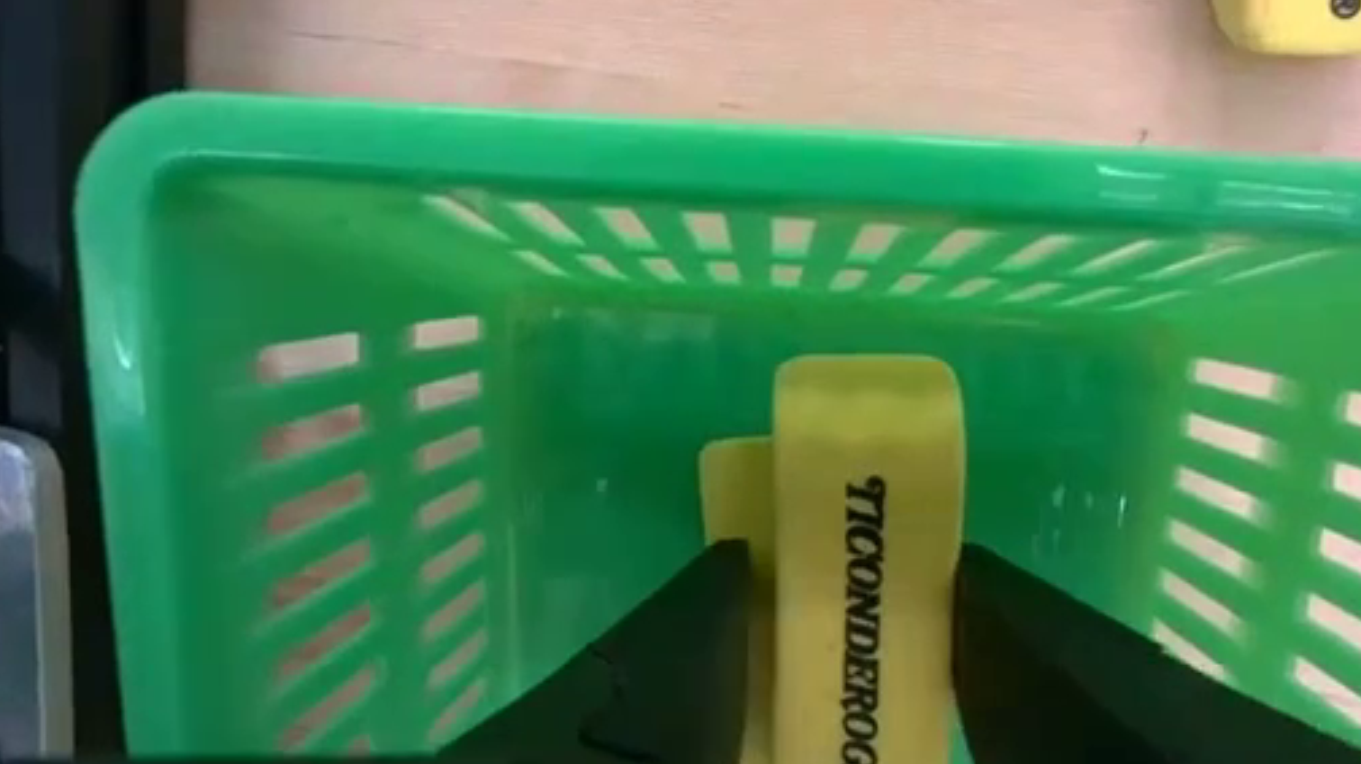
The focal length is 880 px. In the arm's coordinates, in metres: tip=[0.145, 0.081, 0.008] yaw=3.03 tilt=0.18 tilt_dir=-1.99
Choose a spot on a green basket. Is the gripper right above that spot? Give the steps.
Green basket: pixel (217, 252)
Spot straight below the gripper: (847, 575)
Gap right in the picture: about -0.053 m
Gap up in the picture: about 0.039 m
Picture right, in the arm's axes = (cos(yaw), sin(yaw)) = (cos(3.03), sin(3.03)) = (-0.994, 0.111)
Picture up, in the arm's axes = (-sin(yaw), cos(yaw)) = (-0.111, -0.994)
Move = gap right * picture right + gap up * picture up = -0.053 * (-0.994, 0.111) + 0.039 * (-0.111, -0.994) = (0.048, -0.045) m
Target = tip + move = (0.145, 0.081) + (0.048, -0.045) = (0.193, 0.036) m
Distance to move = sqrt(0.048^2 + (-0.045)^2) = 0.066 m
Lined up (within 0.02 m)? 0.066 >= 0.02, so no
